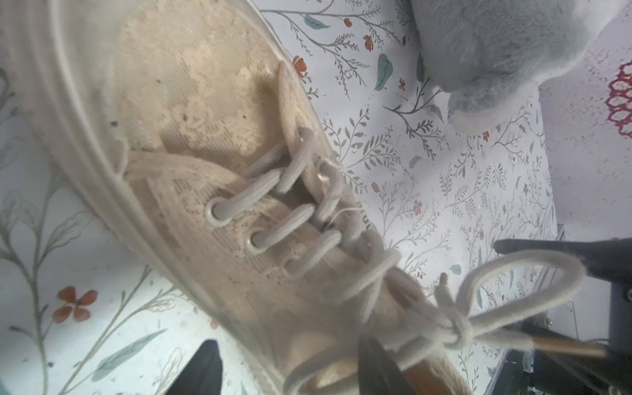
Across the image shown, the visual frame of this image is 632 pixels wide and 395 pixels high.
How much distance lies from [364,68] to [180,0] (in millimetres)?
149

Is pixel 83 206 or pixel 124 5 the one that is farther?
pixel 83 206

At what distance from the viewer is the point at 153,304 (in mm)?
123

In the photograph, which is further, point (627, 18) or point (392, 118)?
point (627, 18)

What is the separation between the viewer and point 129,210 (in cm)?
8.0

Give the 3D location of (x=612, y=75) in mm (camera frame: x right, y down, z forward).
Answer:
(489, -189, 513)

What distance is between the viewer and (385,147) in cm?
23.1

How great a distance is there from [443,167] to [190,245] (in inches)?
10.51

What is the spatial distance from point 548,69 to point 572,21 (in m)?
0.03

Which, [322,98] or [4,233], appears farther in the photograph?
[322,98]

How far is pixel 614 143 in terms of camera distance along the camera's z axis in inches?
21.39

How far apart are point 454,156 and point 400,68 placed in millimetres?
117

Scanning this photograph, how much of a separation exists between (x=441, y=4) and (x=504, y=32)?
0.161 ft

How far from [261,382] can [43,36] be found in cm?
16.3

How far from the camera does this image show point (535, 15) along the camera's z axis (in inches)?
7.46

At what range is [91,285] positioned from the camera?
109 millimetres

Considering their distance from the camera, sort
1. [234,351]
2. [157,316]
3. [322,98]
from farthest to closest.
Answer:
[322,98]
[234,351]
[157,316]

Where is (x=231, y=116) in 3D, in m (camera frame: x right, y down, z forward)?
(-0.030, -0.027, 0.100)

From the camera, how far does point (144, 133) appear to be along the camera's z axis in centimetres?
8.1

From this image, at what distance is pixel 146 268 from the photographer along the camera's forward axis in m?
0.12

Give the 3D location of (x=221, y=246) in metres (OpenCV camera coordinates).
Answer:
(-0.030, 0.014, 0.090)

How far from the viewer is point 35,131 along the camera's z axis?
97 millimetres

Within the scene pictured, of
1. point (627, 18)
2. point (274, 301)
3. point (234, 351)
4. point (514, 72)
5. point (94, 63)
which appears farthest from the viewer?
point (627, 18)
